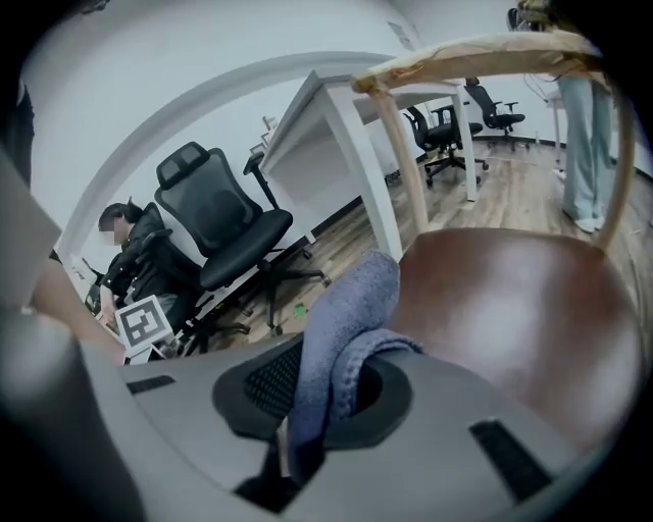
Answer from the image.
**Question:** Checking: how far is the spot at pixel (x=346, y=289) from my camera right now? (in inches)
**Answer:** 3.0 in

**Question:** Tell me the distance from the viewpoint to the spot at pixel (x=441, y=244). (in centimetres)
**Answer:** 19.9 cm

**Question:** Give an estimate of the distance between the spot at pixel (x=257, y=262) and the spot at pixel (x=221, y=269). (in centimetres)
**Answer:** 14.7 cm

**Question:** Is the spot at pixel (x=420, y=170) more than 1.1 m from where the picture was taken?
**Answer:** yes

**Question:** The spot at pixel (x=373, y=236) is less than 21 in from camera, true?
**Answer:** no

